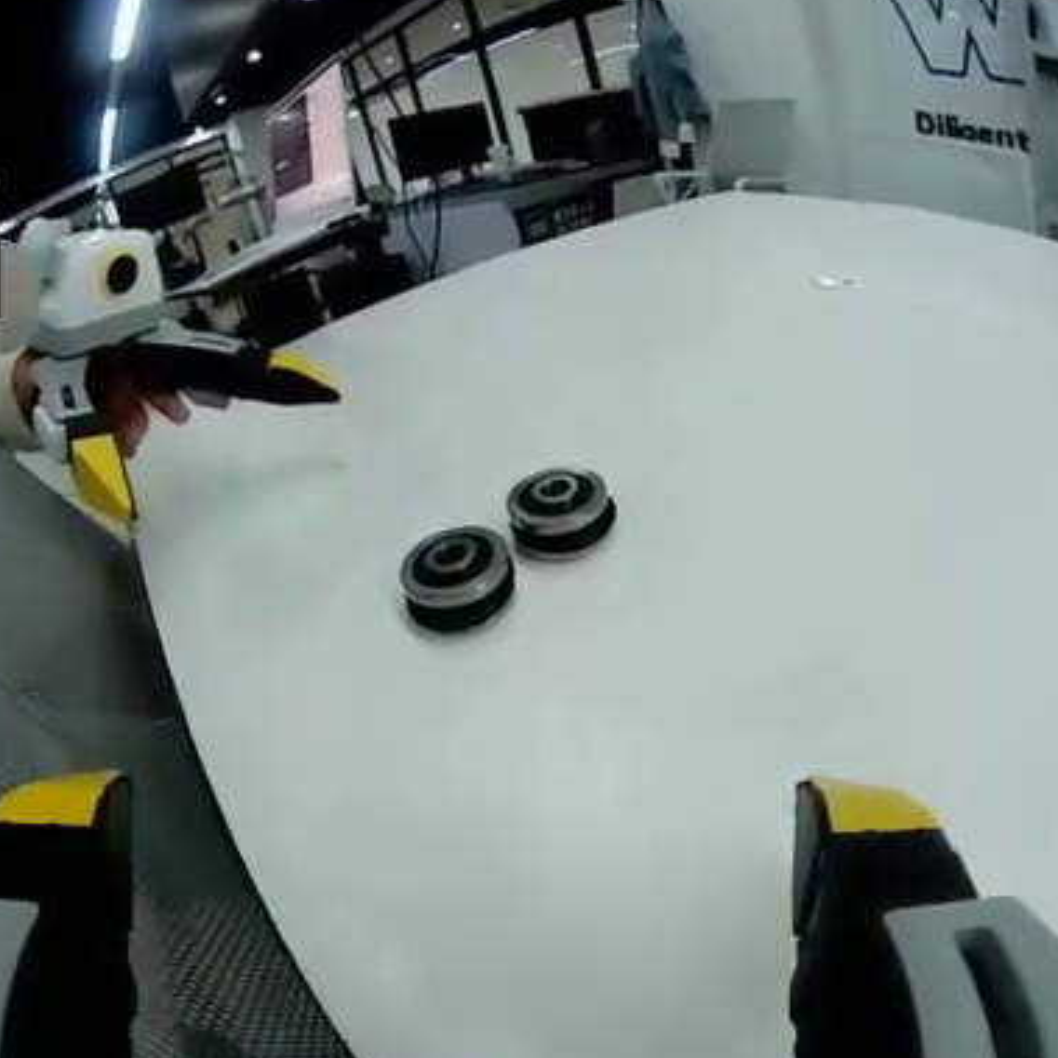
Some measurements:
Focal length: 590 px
The small metal wheel @ column 459, row 576 width? I need it in meters. Round it. Leave out the unit.
0.04
